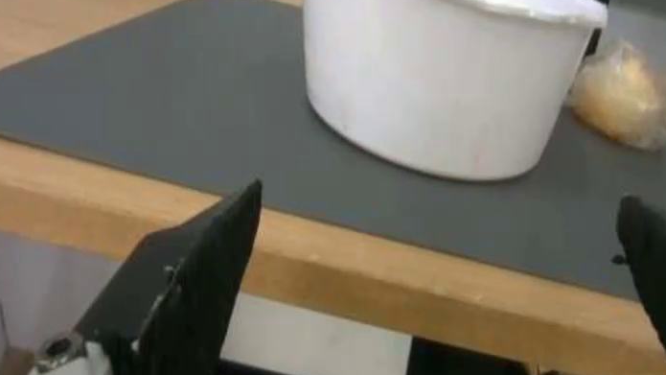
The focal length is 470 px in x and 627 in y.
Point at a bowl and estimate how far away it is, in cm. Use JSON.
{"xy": [441, 83], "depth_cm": 27.5}
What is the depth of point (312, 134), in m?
0.32
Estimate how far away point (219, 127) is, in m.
0.30
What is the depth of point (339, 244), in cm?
24.1
